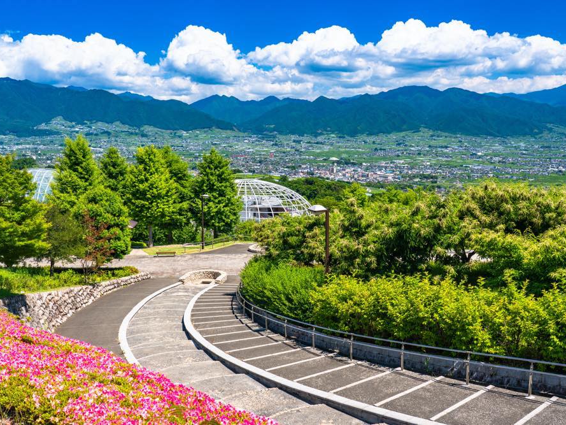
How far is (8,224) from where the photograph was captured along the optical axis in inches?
716

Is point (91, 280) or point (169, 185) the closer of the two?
point (91, 280)

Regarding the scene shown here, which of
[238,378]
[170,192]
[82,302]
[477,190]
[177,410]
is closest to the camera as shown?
[177,410]

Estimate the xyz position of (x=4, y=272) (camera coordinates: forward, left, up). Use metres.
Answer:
(23.22, 14.80, -3.18)

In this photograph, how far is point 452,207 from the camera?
1815 cm

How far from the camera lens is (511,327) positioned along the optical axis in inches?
429

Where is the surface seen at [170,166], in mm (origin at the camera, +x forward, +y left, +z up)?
(50638, 13103, 5328)

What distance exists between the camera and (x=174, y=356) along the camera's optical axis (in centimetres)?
1456

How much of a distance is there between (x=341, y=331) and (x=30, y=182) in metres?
17.6

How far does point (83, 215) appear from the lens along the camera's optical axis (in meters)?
29.1

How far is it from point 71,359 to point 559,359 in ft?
36.3

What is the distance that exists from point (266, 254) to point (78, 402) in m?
16.9

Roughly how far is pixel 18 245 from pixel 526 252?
20.2m

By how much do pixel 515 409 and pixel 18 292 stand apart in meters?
19.8

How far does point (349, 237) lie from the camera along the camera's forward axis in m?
19.7

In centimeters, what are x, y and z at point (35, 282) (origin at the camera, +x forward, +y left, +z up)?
(2291, 1295, -367)

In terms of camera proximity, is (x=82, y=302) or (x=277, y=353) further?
(x=82, y=302)

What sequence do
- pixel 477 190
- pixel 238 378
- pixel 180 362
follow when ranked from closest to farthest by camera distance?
pixel 238 378, pixel 180 362, pixel 477 190

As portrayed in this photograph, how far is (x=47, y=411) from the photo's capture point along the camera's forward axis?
7119mm

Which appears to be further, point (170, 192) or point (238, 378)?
point (170, 192)

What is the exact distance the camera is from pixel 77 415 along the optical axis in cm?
673

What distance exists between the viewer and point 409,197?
173 feet

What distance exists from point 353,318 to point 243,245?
114 ft
